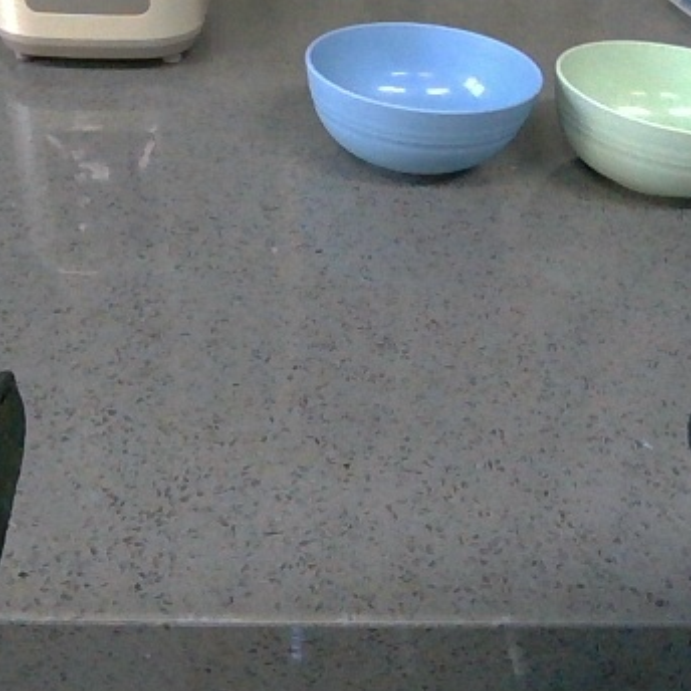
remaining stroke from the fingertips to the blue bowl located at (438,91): 40.3 cm
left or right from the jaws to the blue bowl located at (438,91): right
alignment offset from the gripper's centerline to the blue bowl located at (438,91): right: 9.5 cm; down: 10.4 cm
